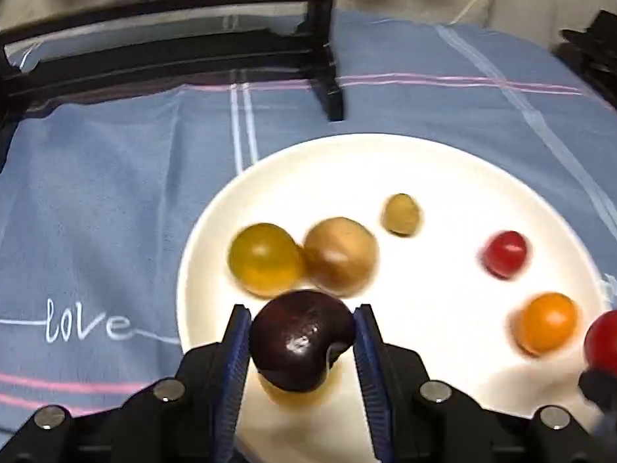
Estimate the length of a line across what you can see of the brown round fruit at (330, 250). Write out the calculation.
Physical size ≈ 4.2 cm
Opposite edges: (305, 238), (373, 272)
Apparent size = √((373 − 305)² + (272 − 238)²) = 76 px
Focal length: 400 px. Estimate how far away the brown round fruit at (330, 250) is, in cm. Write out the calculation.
Distance from the camera = focal length × physical size ÷ apparent size = 400 × 4.2 ÷ 76 = 22.1 cm
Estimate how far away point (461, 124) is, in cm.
36.8
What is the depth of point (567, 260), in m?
0.230
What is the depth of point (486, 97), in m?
0.404
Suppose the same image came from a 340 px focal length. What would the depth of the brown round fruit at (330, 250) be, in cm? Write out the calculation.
Distance from the camera = focal length × physical size ÷ apparent size = 340 × 4.2 ÷ 76 = 18.8 cm
